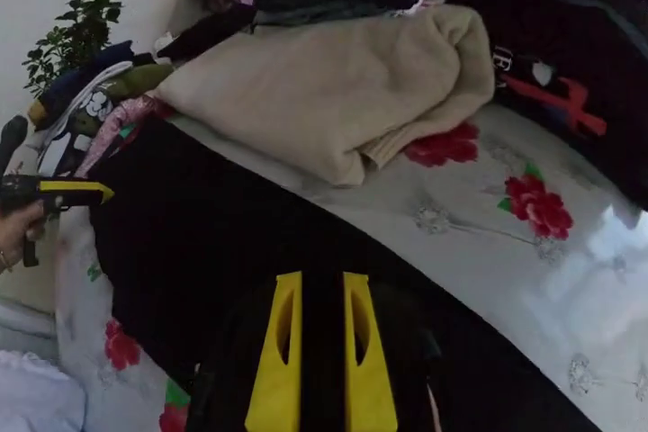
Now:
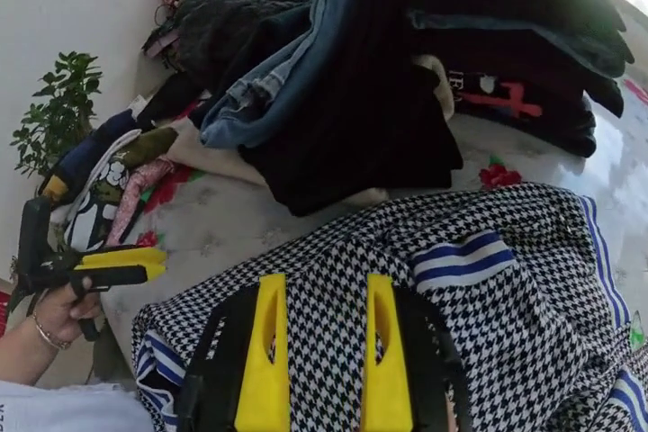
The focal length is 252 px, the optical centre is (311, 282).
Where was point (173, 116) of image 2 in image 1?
[188, 57]
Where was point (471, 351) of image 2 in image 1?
out of view
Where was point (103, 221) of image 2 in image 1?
[73, 151]
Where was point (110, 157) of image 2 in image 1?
[94, 87]
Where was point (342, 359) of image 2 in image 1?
hidden
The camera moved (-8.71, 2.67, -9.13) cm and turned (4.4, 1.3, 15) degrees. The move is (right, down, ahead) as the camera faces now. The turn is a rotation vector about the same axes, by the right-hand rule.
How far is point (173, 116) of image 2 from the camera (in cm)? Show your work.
Same point in image 1: (188, 57)
Lens distortion: too large to triangulate
Depth by eye ~ 68.1 cm
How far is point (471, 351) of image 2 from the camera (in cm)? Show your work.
Same point in image 1: out of view, so can't triangulate
Depth by eye ~ 18.7 cm
